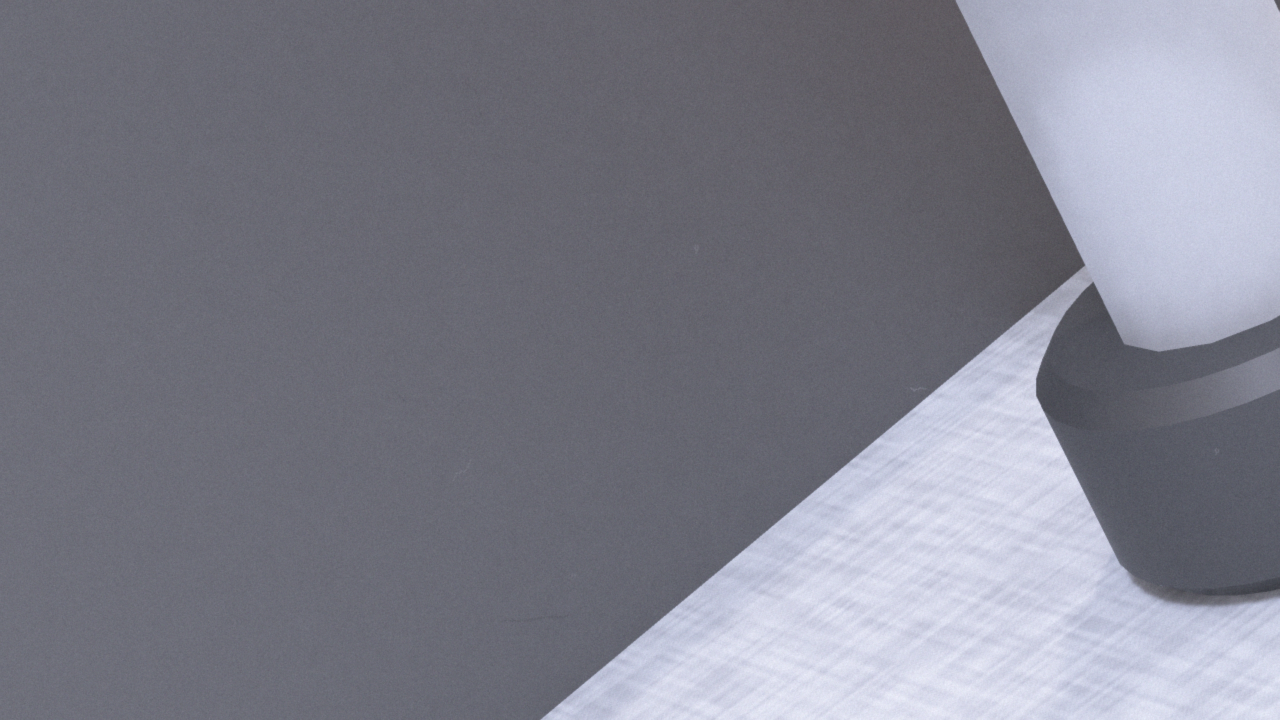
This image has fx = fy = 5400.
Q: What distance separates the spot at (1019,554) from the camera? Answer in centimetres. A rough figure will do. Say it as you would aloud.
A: eighty-one centimetres
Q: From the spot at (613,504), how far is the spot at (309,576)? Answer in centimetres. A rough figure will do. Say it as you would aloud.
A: six centimetres
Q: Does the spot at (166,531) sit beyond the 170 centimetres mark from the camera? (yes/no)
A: no
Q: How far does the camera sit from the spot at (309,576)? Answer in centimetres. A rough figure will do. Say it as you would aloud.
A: eighty-two centimetres
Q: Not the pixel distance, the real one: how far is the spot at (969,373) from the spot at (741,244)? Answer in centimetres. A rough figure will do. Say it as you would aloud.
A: five centimetres
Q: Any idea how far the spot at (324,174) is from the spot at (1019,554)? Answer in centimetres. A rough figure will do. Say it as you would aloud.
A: twelve centimetres
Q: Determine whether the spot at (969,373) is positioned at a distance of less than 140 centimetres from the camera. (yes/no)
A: yes
